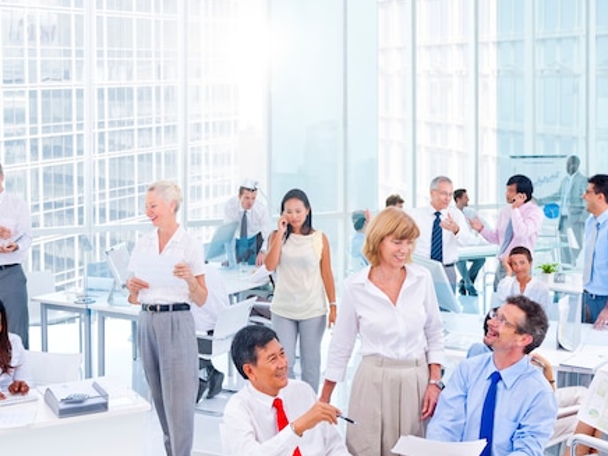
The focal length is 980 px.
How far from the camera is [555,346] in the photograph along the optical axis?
18.9ft

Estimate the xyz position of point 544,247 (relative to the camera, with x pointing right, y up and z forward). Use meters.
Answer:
(2.53, -0.21, 10.30)

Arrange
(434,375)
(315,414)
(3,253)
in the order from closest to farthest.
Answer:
(315,414), (434,375), (3,253)

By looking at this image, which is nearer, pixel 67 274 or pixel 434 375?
pixel 434 375

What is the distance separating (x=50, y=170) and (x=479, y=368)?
7150mm

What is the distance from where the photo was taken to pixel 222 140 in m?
10.7

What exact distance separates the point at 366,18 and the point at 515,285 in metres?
5.28

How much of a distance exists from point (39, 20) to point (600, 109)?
6491mm

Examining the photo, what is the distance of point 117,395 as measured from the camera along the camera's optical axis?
4558mm

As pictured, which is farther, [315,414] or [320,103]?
[320,103]

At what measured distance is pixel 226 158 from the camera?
10.7 meters

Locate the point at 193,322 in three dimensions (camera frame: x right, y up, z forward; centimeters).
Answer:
(-58, -50, 517)

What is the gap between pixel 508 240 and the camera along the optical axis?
25.3ft

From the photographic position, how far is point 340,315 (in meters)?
4.15

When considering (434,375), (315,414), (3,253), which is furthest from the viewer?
(3,253)

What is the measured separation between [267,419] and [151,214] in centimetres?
171

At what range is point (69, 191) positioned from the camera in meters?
10.1

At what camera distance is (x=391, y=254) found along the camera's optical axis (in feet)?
13.0

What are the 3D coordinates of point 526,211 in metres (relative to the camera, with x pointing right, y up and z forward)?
(1.74, 0.13, 7.66)

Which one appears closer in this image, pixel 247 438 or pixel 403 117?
pixel 247 438

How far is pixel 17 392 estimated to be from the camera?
180 inches

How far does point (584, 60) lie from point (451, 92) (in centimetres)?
163

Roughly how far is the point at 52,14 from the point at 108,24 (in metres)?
0.56
